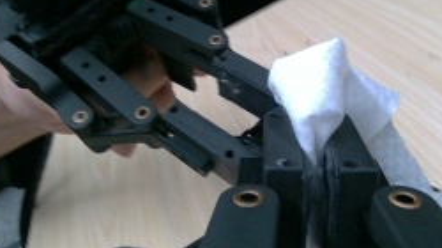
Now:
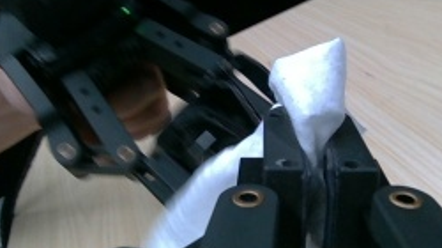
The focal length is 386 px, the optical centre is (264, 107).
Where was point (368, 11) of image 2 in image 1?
out of view
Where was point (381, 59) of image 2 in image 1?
out of view
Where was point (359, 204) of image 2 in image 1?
on the gripper
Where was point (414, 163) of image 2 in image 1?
out of view
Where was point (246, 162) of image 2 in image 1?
on the gripper
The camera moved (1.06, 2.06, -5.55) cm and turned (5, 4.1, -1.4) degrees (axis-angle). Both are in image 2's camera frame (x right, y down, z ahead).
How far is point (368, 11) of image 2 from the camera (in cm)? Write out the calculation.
Same point in image 1: out of view, so can't triangulate
Depth by eye ≈ 47.1 cm
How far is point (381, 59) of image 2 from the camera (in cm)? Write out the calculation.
Same point in image 1: out of view, so can't triangulate
Depth by eye ≈ 37.5 cm
